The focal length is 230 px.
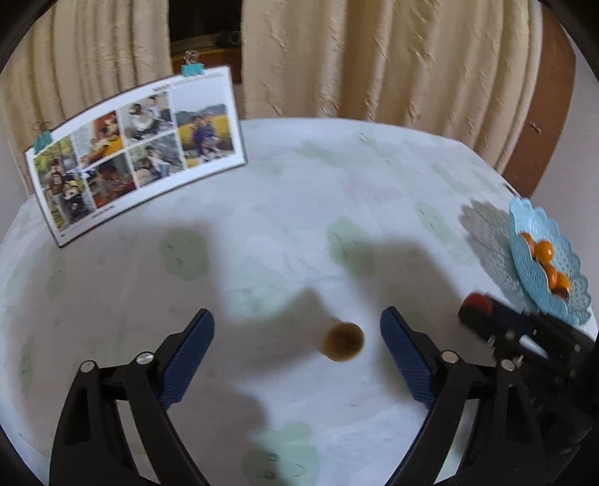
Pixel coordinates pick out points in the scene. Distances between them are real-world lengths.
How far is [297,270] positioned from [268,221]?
6.3cm

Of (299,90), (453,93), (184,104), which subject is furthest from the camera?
(453,93)

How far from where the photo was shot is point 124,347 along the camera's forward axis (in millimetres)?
128

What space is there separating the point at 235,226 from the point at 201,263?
2.01 inches

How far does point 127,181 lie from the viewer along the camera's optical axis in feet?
0.70

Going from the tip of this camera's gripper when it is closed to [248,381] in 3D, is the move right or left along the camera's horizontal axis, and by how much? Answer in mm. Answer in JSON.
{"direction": "left", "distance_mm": 31}

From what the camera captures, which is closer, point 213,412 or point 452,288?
point 213,412

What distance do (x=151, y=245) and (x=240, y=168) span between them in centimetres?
15.4

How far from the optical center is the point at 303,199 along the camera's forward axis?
24.9 cm

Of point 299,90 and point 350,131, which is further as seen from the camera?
point 299,90

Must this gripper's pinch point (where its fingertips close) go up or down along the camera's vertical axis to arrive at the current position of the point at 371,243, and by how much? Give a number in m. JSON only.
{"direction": "up", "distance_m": 0.038}

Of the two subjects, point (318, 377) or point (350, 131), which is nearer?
point (318, 377)

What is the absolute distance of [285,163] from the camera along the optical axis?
0.976 feet

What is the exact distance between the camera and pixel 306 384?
130mm

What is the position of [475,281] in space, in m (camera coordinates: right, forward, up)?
(0.187, 0.186, -0.036)

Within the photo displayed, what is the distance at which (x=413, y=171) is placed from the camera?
12.42 inches

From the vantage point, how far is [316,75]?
0.44 meters

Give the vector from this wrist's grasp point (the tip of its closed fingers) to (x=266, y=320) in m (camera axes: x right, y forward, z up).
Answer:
(-0.021, 0.028, -0.018)

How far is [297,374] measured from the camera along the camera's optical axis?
0.439 feet

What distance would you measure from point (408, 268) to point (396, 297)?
36 millimetres

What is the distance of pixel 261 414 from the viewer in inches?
4.49

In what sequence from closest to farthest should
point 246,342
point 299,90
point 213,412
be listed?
point 213,412 → point 246,342 → point 299,90

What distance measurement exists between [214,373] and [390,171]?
32.6cm

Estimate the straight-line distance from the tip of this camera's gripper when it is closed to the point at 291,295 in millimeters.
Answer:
43

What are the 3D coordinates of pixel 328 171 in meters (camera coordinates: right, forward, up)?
(0.041, 0.290, 0.099)

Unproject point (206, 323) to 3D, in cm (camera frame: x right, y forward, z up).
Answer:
(-4.4, 10.3, -3.7)

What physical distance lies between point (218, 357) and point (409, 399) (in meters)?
0.14
